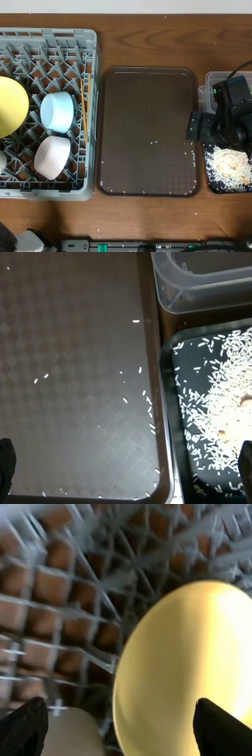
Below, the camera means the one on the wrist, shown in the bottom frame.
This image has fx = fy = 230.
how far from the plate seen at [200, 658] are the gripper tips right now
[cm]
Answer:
16.2 cm.
